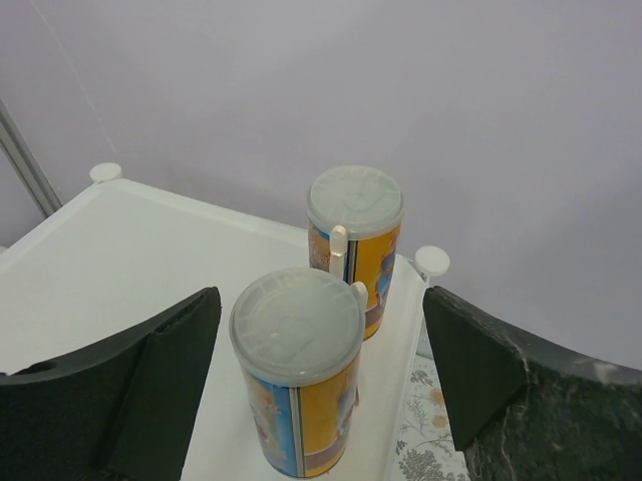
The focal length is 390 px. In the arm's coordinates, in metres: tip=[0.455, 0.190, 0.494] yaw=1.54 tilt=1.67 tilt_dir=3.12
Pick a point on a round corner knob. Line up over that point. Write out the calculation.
Round corner knob: pixel (105, 172)
Going straight down, the gripper lands at: (318, 353)
Gap right in the image ≈ -0.261 m
Gap up in the image ≈ 0.305 m
Image right, in the arm's axes = (cos(yaw), sin(yaw)) = (cos(1.54), sin(1.54)) = (0.031, 1.000)
Image up, in the arm's axes = (-sin(yaw), cos(yaw)) = (-1.000, 0.031)
Move = gap right × image right + gap up × image up = -0.261 × (0.031, 1.000) + 0.305 × (-1.000, 0.031) = (-0.313, -0.252) m
New position = tip + move = (0.455, 0.190) + (-0.313, -0.252) = (0.142, -0.062) m
Distance to move = √((-0.313)² + (-0.252)²) = 0.402 m
Lined up already (within 0.02 m)? 0.402 ≥ 0.02, so no
